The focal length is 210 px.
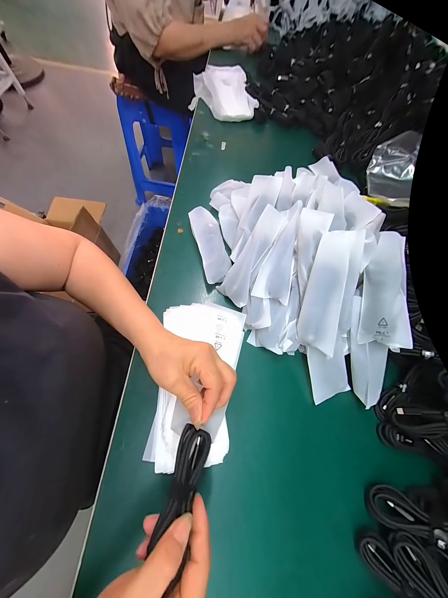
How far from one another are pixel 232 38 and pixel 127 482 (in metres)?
1.058

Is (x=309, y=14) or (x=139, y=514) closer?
(x=139, y=514)

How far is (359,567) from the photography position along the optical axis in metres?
0.248

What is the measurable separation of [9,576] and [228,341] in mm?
265

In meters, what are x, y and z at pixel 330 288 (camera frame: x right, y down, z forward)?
(0.142, -0.014, 0.279)

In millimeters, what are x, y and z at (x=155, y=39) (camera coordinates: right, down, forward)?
(-188, -713, 577)

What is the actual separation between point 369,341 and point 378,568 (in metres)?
0.251

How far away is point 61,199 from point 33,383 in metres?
0.998

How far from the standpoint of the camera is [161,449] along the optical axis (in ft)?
0.880

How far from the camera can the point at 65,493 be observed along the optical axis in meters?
0.184

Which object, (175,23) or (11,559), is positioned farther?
(175,23)

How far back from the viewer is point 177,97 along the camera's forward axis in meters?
0.796

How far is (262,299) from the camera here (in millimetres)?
322

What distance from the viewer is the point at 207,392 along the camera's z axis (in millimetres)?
214

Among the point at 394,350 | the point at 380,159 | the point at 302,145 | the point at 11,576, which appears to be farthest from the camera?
the point at 302,145

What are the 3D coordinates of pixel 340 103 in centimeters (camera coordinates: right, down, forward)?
(30.2, -50.6, 54.3)

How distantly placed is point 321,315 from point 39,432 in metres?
0.318

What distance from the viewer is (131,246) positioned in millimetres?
967

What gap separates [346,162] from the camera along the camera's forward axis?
491mm

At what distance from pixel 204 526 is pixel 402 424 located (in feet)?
0.893

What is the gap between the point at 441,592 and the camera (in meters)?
0.212

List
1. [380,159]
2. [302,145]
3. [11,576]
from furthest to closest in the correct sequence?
[302,145]
[380,159]
[11,576]
